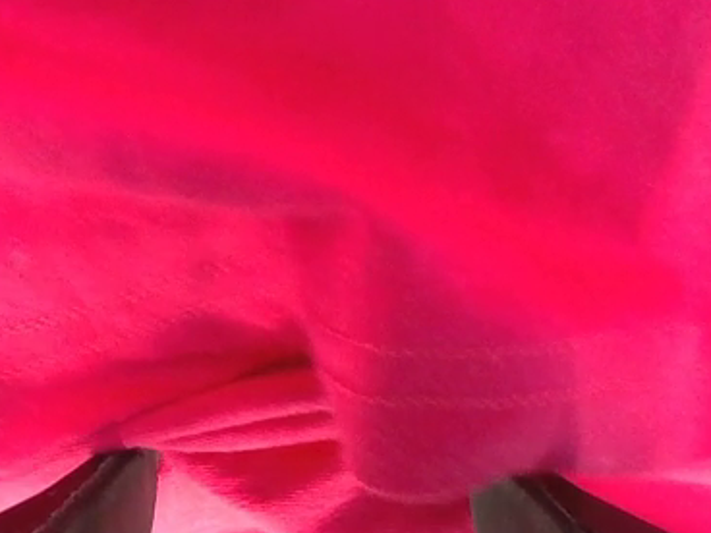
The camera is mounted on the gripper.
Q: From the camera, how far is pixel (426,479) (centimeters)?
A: approx. 12.9 cm
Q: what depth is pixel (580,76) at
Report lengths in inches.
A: approx. 4.0 in
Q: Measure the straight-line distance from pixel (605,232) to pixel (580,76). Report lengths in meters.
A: approx. 0.024 m
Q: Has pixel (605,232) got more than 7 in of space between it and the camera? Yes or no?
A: no
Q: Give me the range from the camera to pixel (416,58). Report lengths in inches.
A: approx. 3.9 in
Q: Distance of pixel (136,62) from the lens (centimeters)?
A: approx. 9.5 cm
